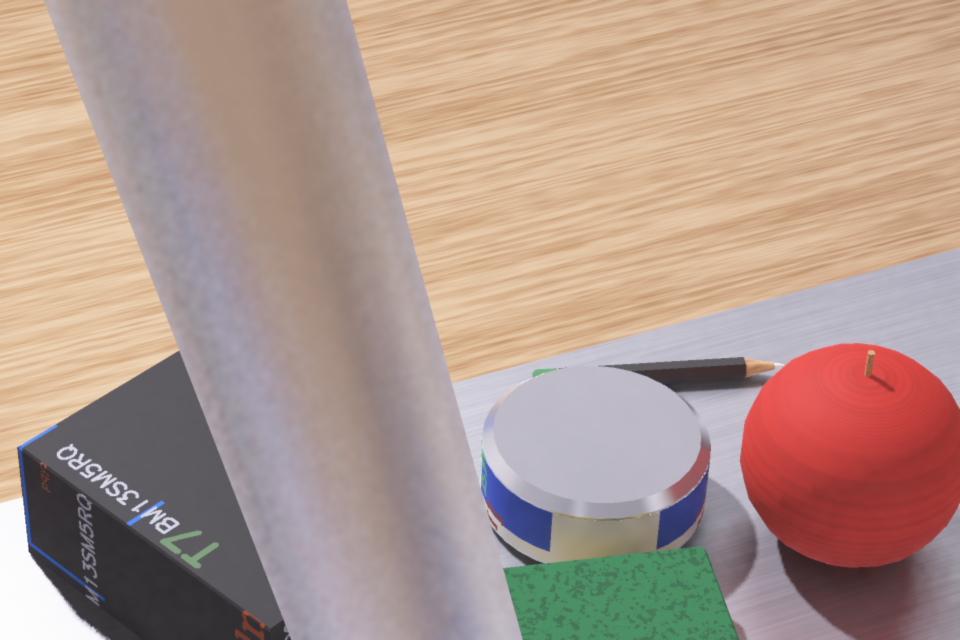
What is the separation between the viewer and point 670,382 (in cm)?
102.3

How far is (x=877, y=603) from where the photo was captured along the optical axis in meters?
0.932

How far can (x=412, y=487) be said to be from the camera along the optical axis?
51.8 centimetres

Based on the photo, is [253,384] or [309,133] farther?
[253,384]

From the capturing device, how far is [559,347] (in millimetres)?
2214

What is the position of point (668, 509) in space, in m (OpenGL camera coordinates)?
(0.068, -0.068, -0.925)

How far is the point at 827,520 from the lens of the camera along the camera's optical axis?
0.905 m

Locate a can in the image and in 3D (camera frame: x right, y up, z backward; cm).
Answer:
[593,465], at (4.1, -5.3, -93.3)

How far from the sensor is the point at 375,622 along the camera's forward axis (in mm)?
542

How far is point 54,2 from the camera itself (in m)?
0.430

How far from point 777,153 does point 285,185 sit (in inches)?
80.04

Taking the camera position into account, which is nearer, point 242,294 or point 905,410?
point 242,294

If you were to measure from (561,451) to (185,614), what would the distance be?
0.155 metres

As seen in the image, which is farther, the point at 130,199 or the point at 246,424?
the point at 246,424

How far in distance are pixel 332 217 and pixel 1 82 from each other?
2.104m

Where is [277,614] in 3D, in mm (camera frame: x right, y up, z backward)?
(-67, -97, -844)

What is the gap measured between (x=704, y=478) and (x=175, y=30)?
1.788 feet

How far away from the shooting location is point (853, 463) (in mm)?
896
